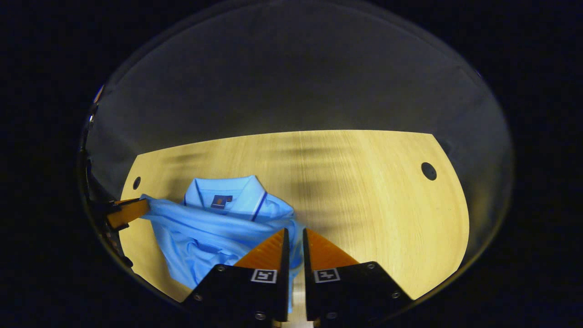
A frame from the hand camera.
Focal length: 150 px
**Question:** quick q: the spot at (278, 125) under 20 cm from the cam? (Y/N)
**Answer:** N

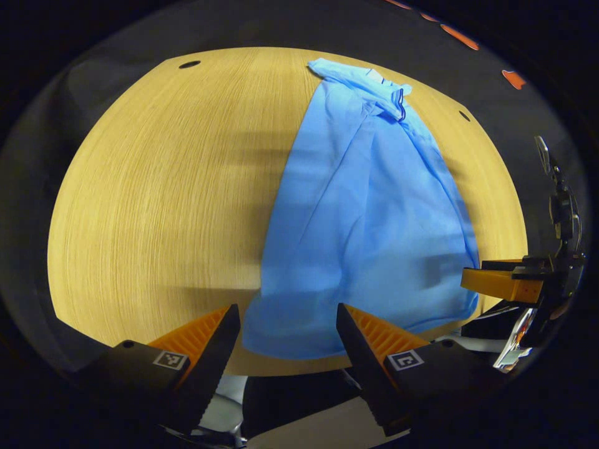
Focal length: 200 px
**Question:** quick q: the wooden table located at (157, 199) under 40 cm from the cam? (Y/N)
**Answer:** Y

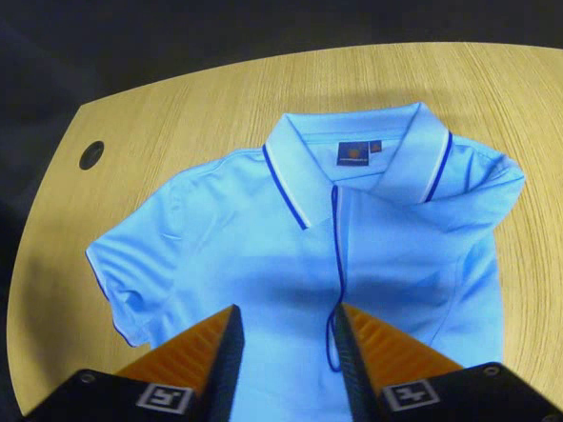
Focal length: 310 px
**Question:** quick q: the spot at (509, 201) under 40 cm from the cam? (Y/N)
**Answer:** Y

